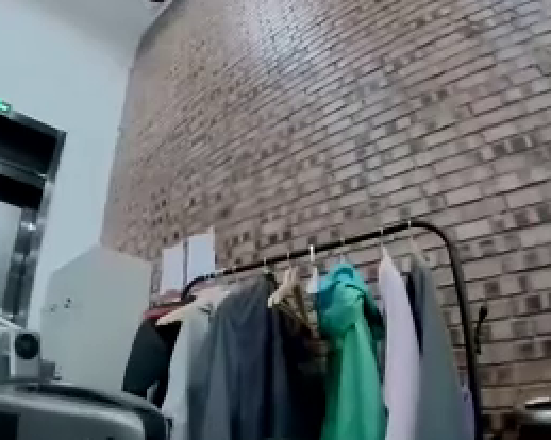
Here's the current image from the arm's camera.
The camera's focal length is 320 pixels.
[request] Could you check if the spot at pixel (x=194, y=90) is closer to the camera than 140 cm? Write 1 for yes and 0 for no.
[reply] 0
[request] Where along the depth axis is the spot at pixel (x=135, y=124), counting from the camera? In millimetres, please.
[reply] 2584 mm.
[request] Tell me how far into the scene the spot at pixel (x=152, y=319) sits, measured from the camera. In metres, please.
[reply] 1.022 m.
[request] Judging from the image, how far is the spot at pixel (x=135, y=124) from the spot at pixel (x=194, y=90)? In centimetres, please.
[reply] 76.6 cm.
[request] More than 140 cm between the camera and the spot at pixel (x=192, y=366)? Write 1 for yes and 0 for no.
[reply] 0
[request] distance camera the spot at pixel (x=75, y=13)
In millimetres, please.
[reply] 2742 mm.
